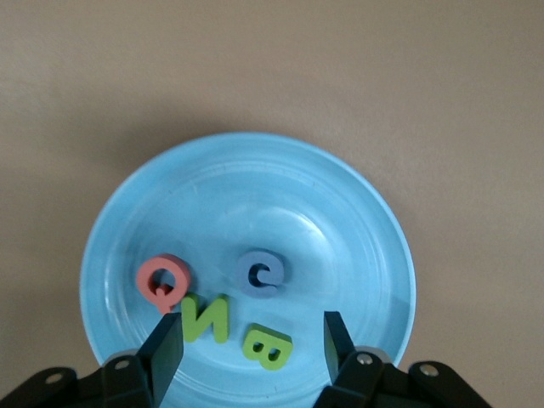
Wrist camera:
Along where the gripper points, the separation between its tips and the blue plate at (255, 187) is 4 centimetres.
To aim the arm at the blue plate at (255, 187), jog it 0 centimetres right and 7 centimetres up.
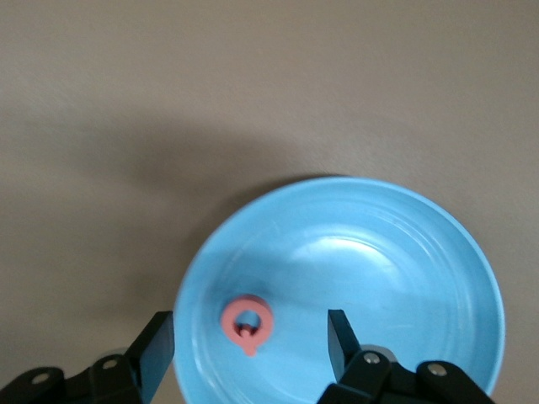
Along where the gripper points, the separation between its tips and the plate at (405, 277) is 4 centimetres.
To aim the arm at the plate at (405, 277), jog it 10 centimetres right and 1 centimetre up.
